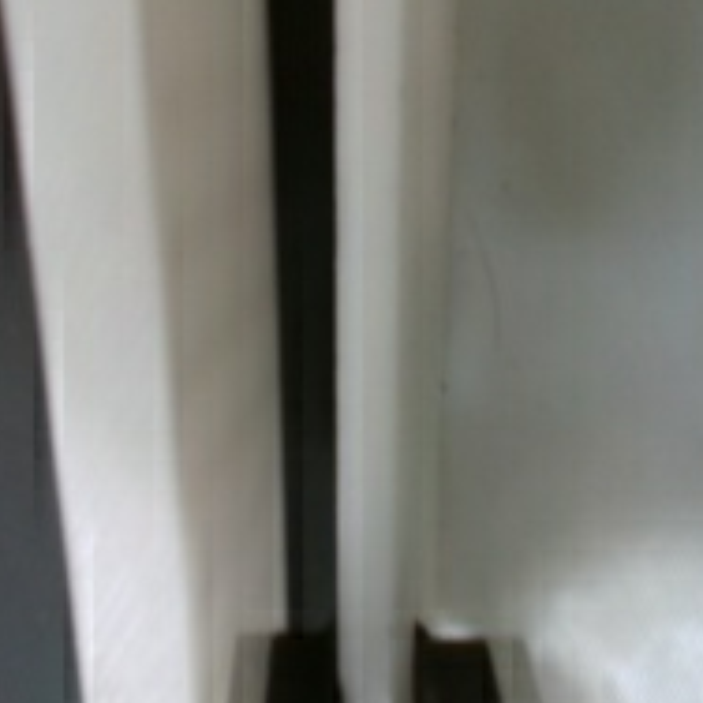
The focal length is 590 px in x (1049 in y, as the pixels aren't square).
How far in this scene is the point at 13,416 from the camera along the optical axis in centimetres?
13.3

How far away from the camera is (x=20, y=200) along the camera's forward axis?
0.395 feet

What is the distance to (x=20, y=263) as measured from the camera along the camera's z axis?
12.4 centimetres

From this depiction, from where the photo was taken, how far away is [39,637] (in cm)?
14.6

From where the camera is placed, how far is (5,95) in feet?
0.382

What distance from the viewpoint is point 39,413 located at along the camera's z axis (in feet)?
0.428

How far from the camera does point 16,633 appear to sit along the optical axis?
5.86 inches
